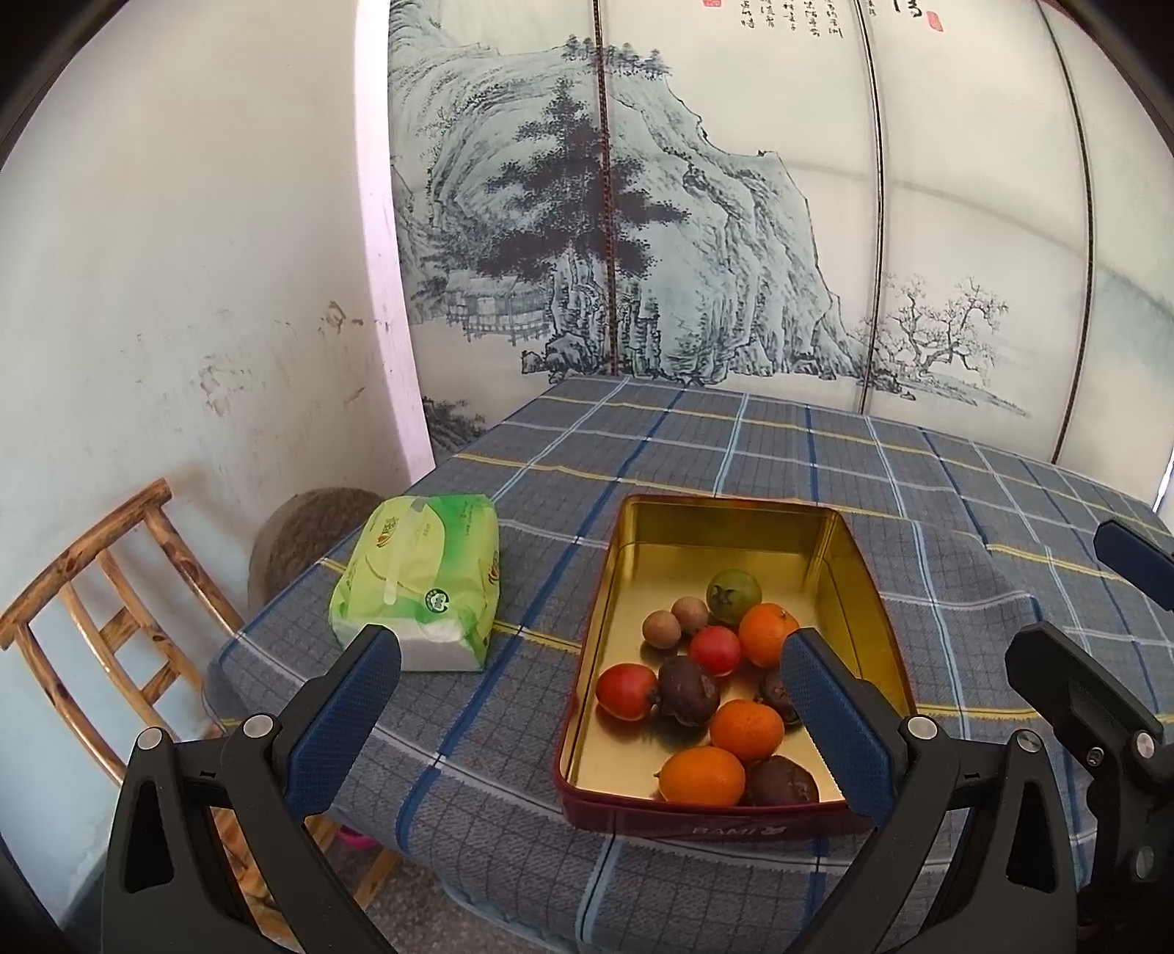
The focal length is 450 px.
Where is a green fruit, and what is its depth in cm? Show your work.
Position in the image: (732, 593)
Opposite edges: (710, 617), (751, 574)
Size in the image = √((751 - 710)² + (617 - 574)²) = 59 px
Physical size ≈ 3.9 cm
Distance from the camera = focal length × physical size / size in the image = 450 × 3.9 / 59 = 29.7 cm
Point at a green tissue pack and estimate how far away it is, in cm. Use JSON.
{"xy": [419, 580], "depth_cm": 26.1}
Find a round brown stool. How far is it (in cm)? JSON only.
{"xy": [309, 528], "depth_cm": 77.0}
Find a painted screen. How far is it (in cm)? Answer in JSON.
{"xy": [734, 257], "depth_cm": 68.2}
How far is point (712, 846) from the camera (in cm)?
16.3
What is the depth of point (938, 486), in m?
0.434
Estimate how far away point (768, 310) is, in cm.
71.4
